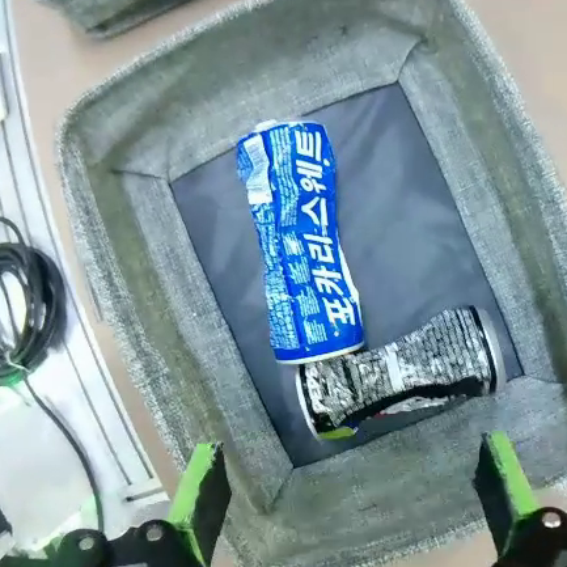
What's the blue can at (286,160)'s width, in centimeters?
4.1

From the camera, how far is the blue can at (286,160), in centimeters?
23.7

